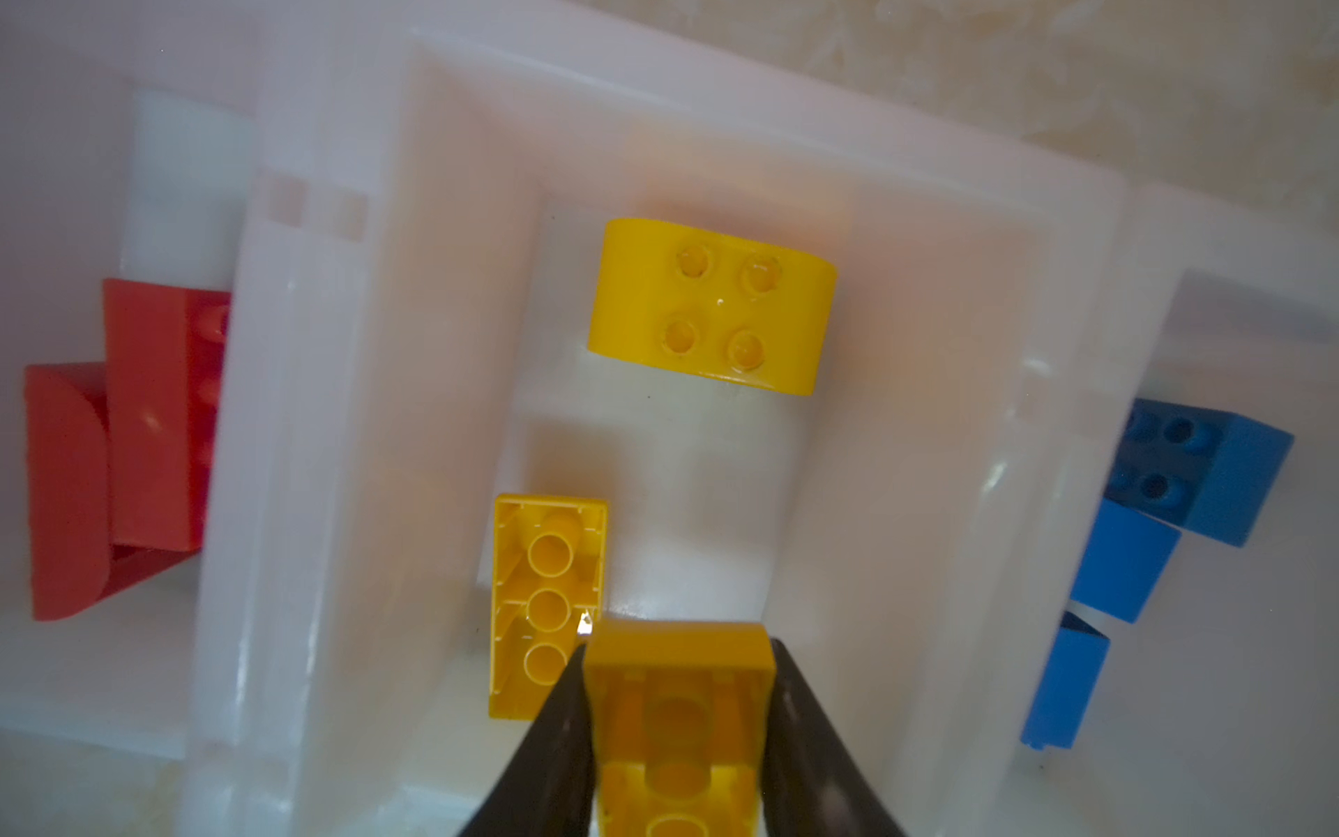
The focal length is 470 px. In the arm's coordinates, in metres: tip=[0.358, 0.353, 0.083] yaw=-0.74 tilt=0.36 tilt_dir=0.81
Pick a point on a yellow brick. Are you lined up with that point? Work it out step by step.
Yellow brick: pixel (677, 724)
Where the gripper would land: (669, 668)
Error right in the picture ~ 0.002 m
Error up in the picture ~ 0.003 m
Picture right, in the arm's axes = (cos(yaw), sin(yaw)) = (cos(-0.74), sin(-0.74)) = (0.738, -0.674)
Picture up, in the arm's axes = (-sin(yaw), cos(yaw)) = (0.674, 0.738)
Move = error right * picture right + error up * picture up = 0.002 * (0.738, -0.674) + 0.003 * (0.674, 0.738) = (0.003, 0.001) m
New position = tip + move = (0.358, 0.353) + (0.003, 0.001) = (0.361, 0.354) m
Length of the move = sqrt(0.003**2 + 0.001**2) = 0.003 m
Lined up (within 0.02 m)? 0.003 < 0.02, so yes
